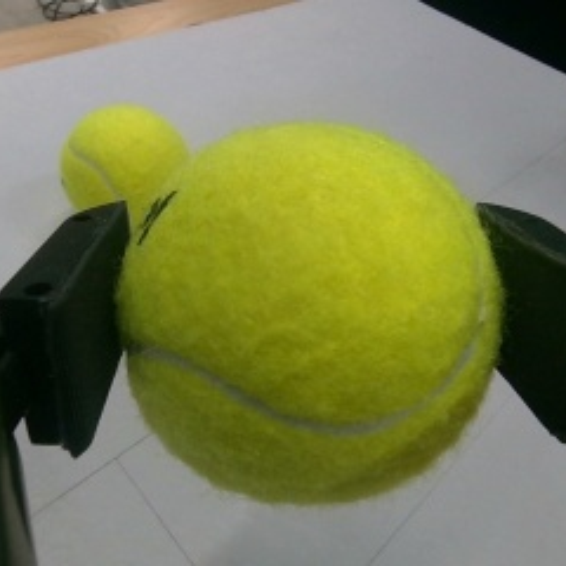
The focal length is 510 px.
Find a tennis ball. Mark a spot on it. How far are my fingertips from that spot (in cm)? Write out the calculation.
Where the fingertips would meet: pixel (288, 260), depth ≈ 10.8 cm
Tennis ball: pixel (310, 293), depth ≈ 7.5 cm
Forward = object depth − fingertip depth = 7.5 − 10.8 = -3.3 cm
Right of the fingertips ≈ 0.2 cm
Down from the fingertips ≈ 0.6 cm
Straight-line distance = √(forward² + right² + down²) = √((-3.3)² + 0.2² + 0.6²) = 3.4 cm
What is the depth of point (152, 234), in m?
0.09
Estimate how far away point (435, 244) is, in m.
0.08
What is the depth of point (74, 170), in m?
0.24
